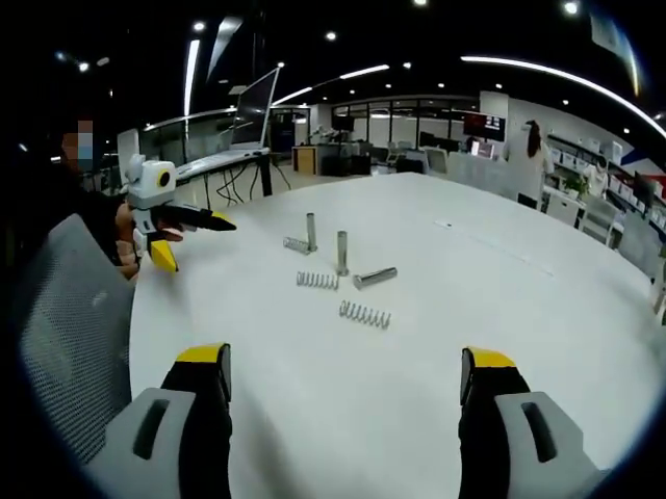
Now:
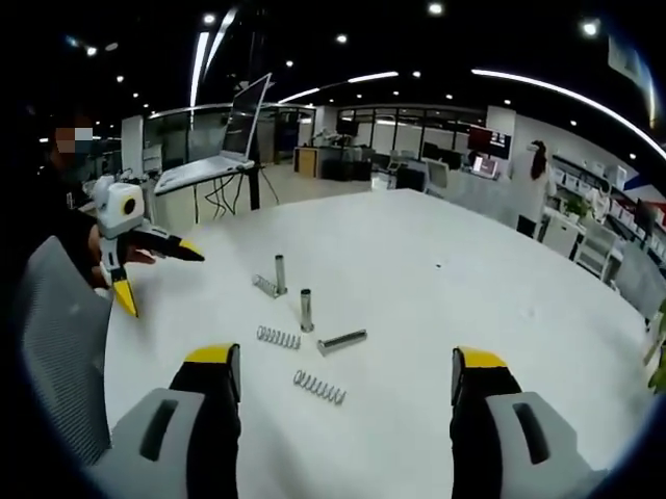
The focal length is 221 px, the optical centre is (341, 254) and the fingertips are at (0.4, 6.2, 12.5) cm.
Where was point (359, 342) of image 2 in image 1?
[391, 278]
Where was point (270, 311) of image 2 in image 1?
[305, 263]
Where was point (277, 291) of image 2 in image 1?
[308, 248]
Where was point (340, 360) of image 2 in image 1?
[378, 292]
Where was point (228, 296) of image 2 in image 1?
[261, 257]
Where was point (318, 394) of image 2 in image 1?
[365, 320]
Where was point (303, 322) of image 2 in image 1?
[339, 268]
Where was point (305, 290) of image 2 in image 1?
[341, 232]
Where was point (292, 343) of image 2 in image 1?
[332, 283]
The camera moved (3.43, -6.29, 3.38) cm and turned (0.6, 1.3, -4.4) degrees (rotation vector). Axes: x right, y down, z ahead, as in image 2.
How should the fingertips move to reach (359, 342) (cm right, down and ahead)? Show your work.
Same point in image 1: (391, 278)
Lens distortion: too large to triangulate
Estimated depth ≈ 24.2 cm
Right of the camera ≈ 2.1 cm
Down from the camera ≈ 10.3 cm
Offset = (right, down, depth) - fingertips = (2.1, 10.3, 24.2) - (0.4, 6.2, 12.5) = (1.7, 4.1, 11.7) cm
Between the fingers? no
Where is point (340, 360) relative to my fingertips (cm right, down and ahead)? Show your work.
Same point in image 1: (378, 292)
Lens distortion: too large to triangulate
Estimated depth ≈ 21.9 cm
Right of the camera ≈ -0.1 cm
Down from the camera ≈ 11.4 cm
Offset = (right, down, depth) - fingertips = (-0.1, 11.4, 21.9) - (0.4, 6.2, 12.5) = (-0.5, 5.2, 9.4) cm
Between the fingers? no
